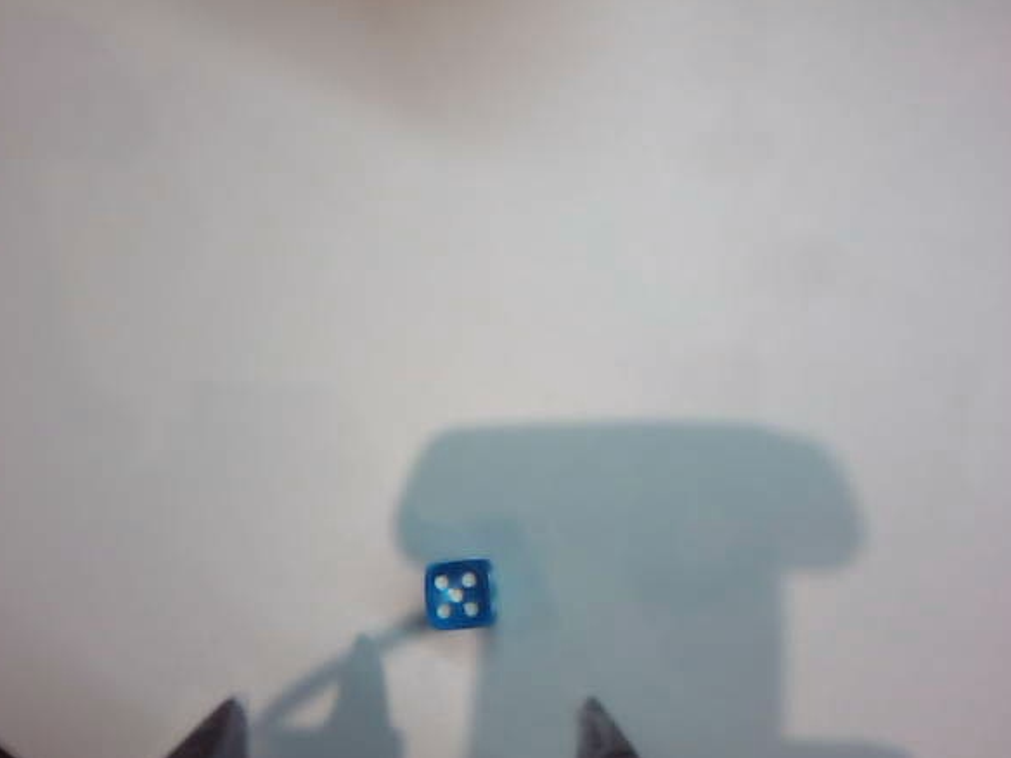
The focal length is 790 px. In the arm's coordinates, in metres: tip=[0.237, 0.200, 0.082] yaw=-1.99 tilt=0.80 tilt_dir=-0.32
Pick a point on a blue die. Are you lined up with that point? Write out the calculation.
Blue die: at (461, 592)
Going straight down, the gripper lands at: (469, 662)
Gap right in the image ≈ 0.000 m
Gap up in the image ≈ 0.013 m
Image right, in the arm's axes = (cos(yaw), sin(yaw)) = (cos(-1.99), sin(-1.99)) = (-0.407, -0.913)
Image up, in the arm's axes = (-sin(yaw), cos(yaw)) = (0.913, -0.407)
Move = gap right * image right + gap up * image up = 0.000 * (-0.407, -0.913) + 0.013 * (0.913, -0.407) = (0.012, -0.005) m
Goal = tip + move = (0.237, 0.200) + (0.012, -0.005) = (0.249, 0.195) m
Distance to move = sqrt(0.012^2 + (-0.005)^2) = 0.013 m
Lined up (within 0.02 m)? 0.013 < 0.02, so yes
